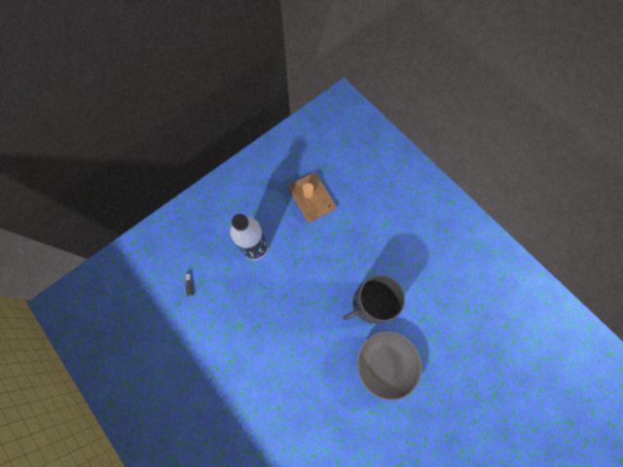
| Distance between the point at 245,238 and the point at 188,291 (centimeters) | 21.9 |
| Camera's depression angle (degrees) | 73 |
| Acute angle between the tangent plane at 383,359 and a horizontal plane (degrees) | 0 |
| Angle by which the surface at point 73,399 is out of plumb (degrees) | 0 |
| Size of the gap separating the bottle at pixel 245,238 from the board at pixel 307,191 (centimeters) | 10.8 |
